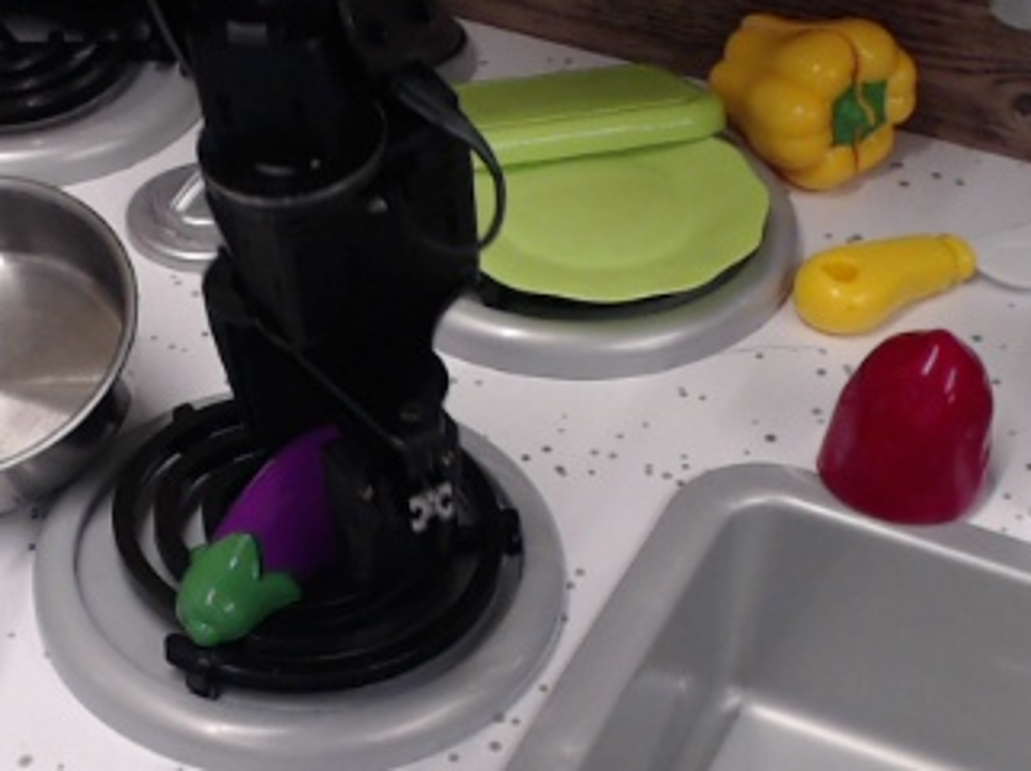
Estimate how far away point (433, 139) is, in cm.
39.9
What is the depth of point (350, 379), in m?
0.415
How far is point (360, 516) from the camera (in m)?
0.426
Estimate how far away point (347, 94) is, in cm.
38.6
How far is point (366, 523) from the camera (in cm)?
42.8
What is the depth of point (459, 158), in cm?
40.5
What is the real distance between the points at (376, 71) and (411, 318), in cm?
6.4
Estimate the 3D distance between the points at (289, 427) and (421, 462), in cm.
9.0
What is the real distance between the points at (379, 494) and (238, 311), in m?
0.067
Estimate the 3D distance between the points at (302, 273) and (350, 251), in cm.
1.1
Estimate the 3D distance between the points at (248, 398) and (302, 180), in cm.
10.0
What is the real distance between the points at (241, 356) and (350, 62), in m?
0.104
